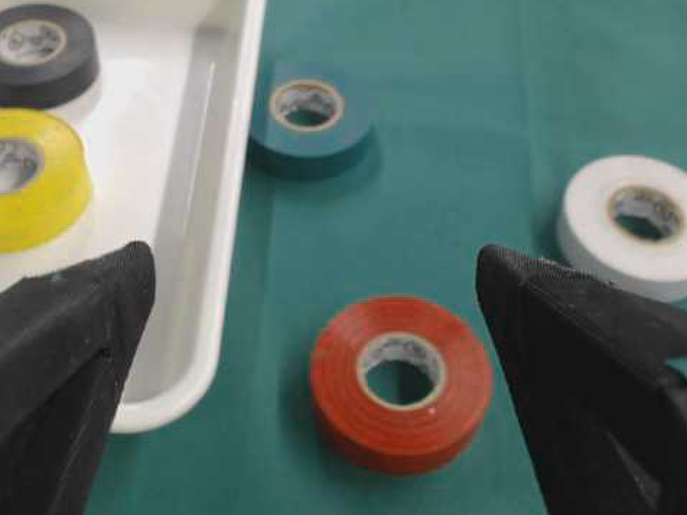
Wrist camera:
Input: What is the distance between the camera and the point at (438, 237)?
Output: 0.44 m
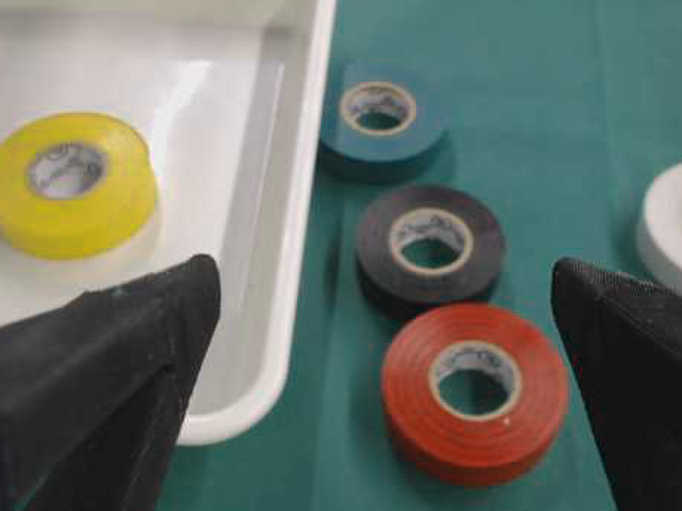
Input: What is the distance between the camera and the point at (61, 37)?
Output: 0.52 m
